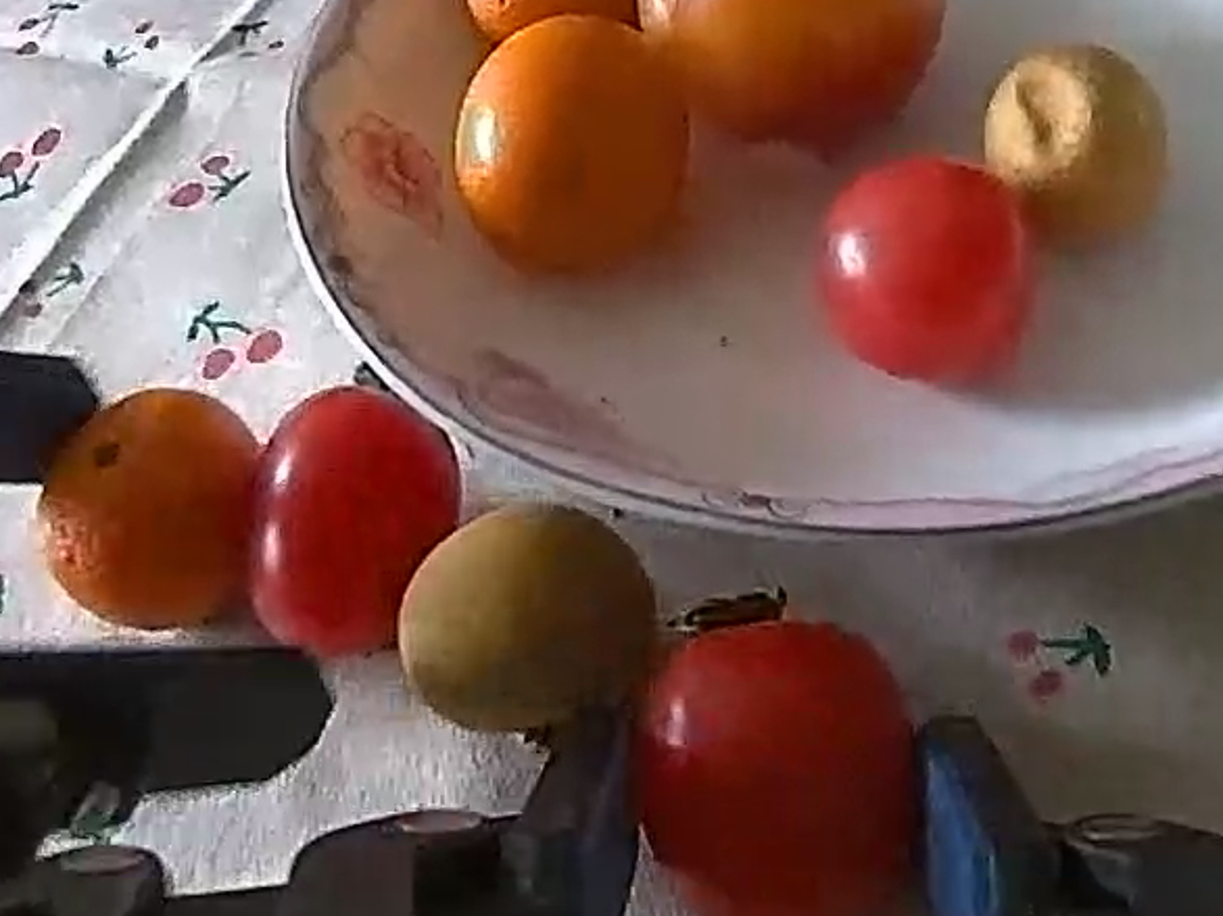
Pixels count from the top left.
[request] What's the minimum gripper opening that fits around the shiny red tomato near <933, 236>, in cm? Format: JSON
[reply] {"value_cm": 2.6}
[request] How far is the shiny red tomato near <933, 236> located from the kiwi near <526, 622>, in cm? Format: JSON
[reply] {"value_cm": 6.6}
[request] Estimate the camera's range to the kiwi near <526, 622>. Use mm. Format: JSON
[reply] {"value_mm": 168}
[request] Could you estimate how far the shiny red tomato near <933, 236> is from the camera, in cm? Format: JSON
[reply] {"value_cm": 18.4}
